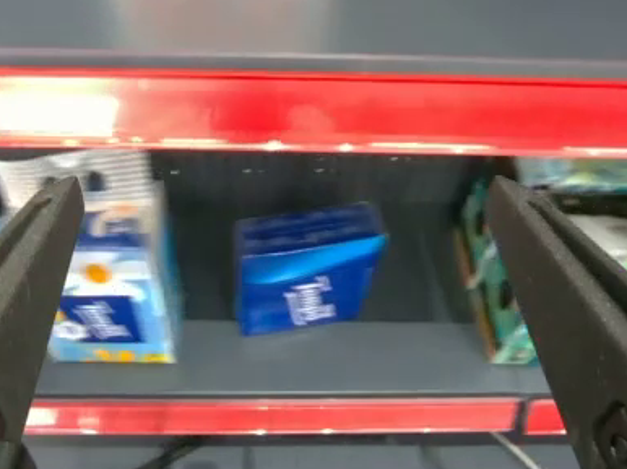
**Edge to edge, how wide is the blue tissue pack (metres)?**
Around 0.154 m, I'd say.

